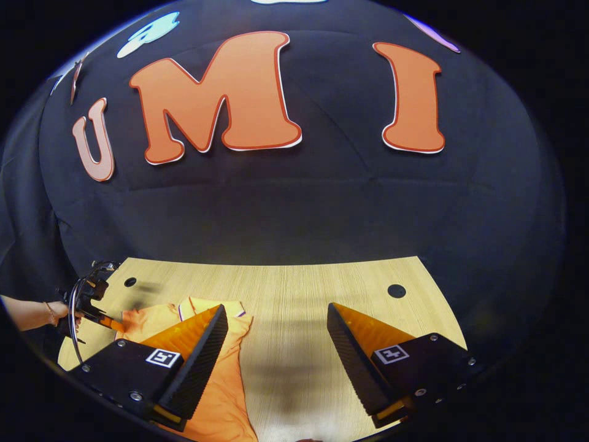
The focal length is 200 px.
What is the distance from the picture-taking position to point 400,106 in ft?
0.892

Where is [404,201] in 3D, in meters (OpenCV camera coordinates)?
(0.257, -0.054, 0.407)

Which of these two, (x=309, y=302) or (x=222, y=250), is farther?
(x=222, y=250)

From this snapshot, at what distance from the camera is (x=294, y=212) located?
0.448 metres

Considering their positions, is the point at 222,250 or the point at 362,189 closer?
the point at 362,189

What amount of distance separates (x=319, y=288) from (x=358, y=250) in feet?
0.518

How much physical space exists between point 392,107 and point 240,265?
0.619 meters

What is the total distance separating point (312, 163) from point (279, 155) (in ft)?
0.220

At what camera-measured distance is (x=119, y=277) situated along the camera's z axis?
49.5cm

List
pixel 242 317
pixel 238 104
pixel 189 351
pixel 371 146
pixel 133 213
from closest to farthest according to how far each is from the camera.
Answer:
pixel 189 351, pixel 238 104, pixel 371 146, pixel 242 317, pixel 133 213

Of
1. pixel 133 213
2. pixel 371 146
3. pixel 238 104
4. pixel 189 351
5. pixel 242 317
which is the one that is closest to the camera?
pixel 189 351

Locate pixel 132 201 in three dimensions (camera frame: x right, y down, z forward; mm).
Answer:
(-481, -72, 438)

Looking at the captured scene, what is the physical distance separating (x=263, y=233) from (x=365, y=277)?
30.8cm

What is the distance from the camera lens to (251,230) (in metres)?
0.490

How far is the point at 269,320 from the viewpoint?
391mm

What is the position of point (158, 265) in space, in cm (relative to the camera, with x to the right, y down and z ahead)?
(-49.3, 18.5, 57.8)

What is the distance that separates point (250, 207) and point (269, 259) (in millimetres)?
201

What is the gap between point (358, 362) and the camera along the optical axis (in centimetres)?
7.1

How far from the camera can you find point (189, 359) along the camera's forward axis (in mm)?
62

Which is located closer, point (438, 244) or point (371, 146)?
point (371, 146)

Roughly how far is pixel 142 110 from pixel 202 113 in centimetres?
17.2

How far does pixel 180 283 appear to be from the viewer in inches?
19.73

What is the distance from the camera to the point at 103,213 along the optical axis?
1.518 feet
